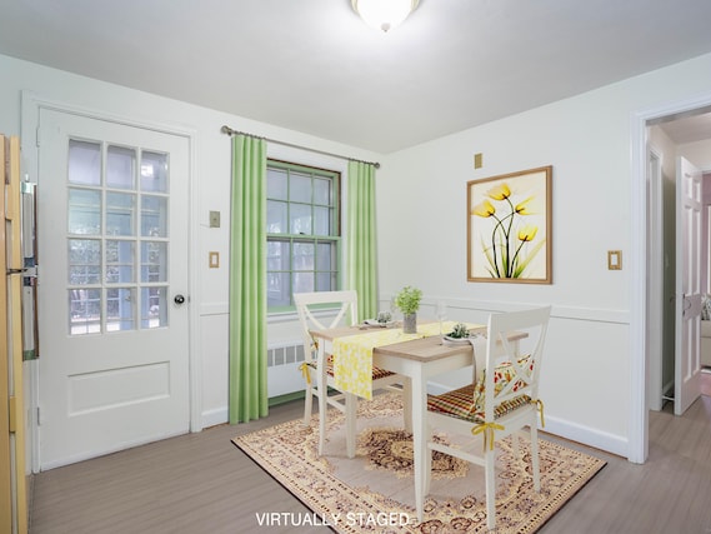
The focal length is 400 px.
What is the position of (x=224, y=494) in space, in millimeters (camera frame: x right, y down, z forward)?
(-709, 1229, 2137)

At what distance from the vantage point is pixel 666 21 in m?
1.95

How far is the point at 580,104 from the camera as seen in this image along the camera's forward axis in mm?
2794

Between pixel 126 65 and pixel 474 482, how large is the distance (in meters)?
3.16

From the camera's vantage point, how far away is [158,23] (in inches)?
76.2

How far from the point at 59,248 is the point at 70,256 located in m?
0.08

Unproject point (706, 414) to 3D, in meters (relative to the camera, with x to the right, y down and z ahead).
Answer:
(2.89, 1.21, 3.31)

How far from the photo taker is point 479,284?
342 cm

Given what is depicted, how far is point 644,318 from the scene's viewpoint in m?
2.53

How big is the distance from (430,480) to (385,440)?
1.94ft

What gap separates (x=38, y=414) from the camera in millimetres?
2337

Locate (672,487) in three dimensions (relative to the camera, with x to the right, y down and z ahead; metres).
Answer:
(1.75, 1.21, 2.21)

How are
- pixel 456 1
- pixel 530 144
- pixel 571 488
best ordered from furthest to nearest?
pixel 530 144
pixel 571 488
pixel 456 1

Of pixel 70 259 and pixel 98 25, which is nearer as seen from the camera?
pixel 98 25

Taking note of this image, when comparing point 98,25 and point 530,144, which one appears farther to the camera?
point 530,144

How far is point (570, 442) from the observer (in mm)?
2803

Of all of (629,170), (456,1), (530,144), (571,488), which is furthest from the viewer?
(530,144)

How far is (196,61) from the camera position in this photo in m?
2.32

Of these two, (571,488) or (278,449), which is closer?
(571,488)

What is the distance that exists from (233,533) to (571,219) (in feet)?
9.28

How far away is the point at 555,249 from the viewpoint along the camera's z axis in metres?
2.95

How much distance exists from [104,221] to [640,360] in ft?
11.6

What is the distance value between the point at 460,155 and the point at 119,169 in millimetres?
2695
